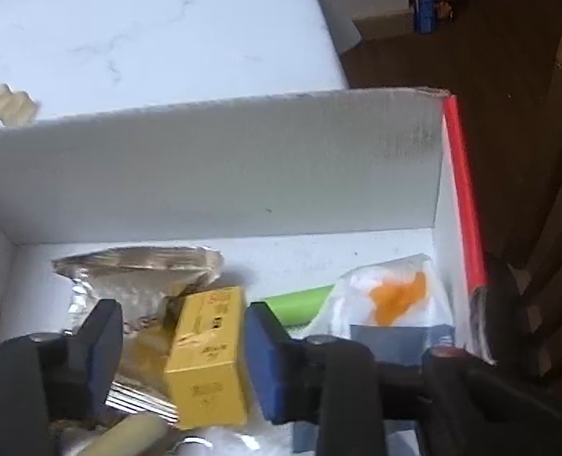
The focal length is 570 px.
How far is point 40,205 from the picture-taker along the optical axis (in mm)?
320

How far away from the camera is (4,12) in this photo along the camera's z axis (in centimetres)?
54.2

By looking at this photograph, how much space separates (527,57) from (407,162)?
1339mm

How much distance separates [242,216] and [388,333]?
12.2 cm

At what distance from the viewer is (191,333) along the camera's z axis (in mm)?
260

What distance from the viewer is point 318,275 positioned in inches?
12.57

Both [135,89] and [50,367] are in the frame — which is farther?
[135,89]

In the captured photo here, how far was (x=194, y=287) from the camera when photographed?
299mm

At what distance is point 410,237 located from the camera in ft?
1.06

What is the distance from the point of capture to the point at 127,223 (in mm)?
335

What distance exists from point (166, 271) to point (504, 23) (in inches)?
59.07

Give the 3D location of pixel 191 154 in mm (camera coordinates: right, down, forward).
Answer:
(-44, -37, 282)

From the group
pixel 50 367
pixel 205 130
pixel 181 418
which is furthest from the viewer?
pixel 205 130

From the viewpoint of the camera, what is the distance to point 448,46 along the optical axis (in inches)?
57.33

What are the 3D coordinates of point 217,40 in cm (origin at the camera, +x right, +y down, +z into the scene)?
(-5.0, -15.4, 44.8)

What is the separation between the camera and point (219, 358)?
0.24m

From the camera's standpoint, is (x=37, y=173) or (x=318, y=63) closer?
(x=37, y=173)

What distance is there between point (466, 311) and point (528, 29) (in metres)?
1.52

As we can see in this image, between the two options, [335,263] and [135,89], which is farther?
[135,89]

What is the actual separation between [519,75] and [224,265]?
50.98 inches

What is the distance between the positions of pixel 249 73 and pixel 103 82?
0.12 m

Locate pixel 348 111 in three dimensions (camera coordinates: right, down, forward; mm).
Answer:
(31, -52, 251)

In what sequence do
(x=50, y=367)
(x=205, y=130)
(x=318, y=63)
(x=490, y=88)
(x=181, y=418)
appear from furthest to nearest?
1. (x=490, y=88)
2. (x=318, y=63)
3. (x=205, y=130)
4. (x=181, y=418)
5. (x=50, y=367)
